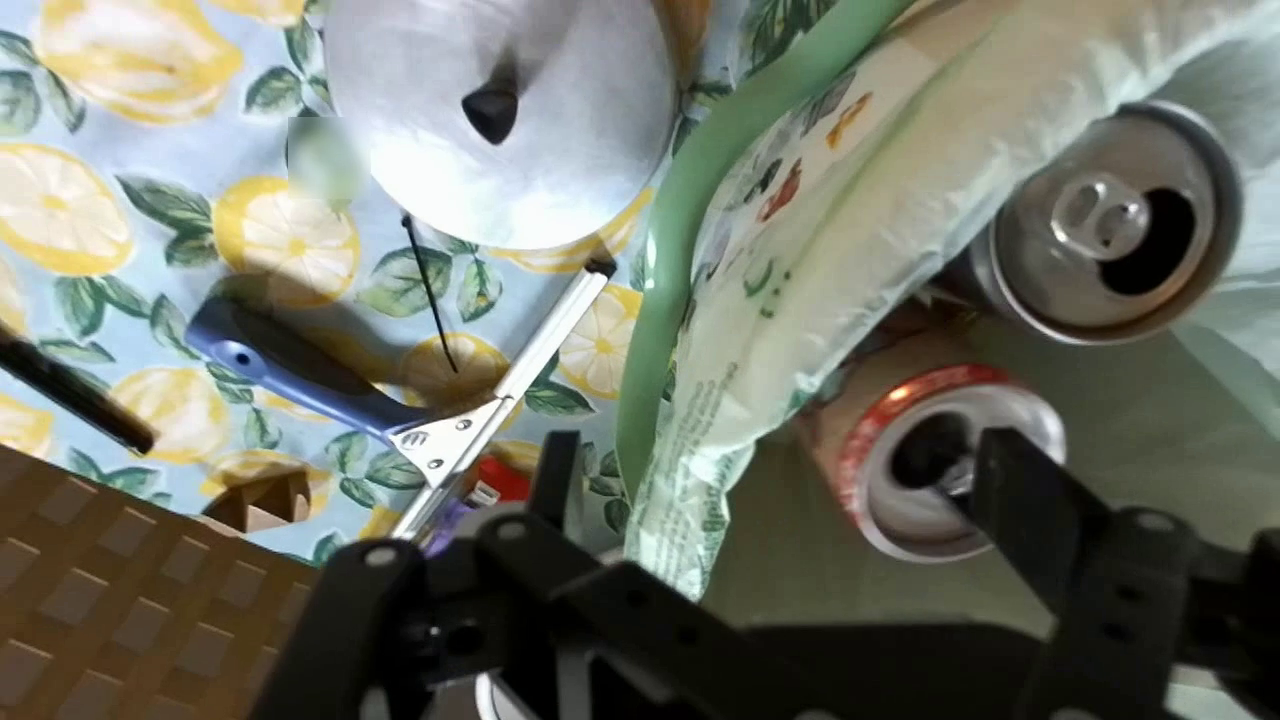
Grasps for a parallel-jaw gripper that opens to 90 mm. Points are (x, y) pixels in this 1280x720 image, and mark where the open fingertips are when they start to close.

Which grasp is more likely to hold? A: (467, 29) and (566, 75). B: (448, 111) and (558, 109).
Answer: B

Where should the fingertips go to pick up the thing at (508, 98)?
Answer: [[450, 68], [542, 121]]

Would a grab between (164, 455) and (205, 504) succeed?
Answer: No

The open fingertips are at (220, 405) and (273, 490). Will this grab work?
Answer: No

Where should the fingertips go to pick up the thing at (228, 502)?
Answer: [[216, 465], [266, 540]]

